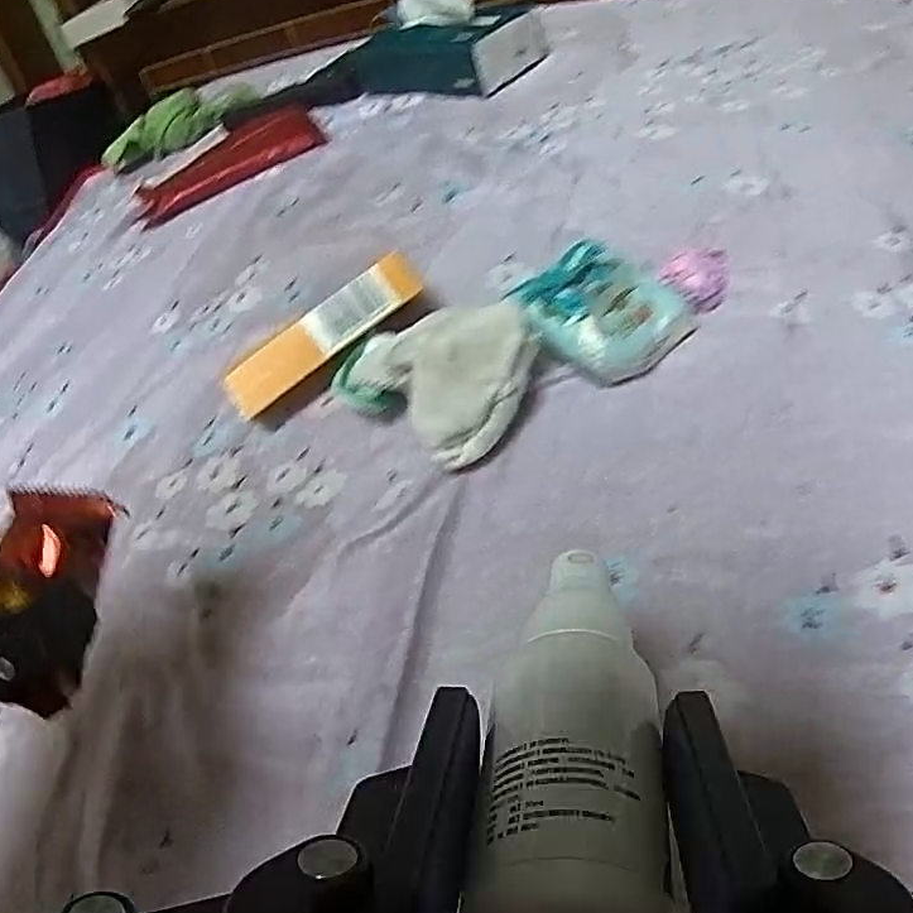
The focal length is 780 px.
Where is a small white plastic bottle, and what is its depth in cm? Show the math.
Location: (572, 777)
Edge pixels: (485, 767), (662, 790)
Apparent size = √((662 − 485)² + (790 − 767)²) = 178 px
True size ≈ 2.5 cm
Distance from the camera = focal length × true size ÷ apparent size = 780 × 2.5 ÷ 178 = 11.0 cm
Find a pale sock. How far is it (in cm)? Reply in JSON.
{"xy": [459, 385], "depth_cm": 28.7}
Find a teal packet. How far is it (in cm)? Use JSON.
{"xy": [609, 310], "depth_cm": 30.2}
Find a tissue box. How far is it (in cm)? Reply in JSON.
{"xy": [452, 51], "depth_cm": 52.6}
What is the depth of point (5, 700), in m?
0.155
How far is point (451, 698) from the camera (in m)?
0.118
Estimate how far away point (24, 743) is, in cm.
26.7
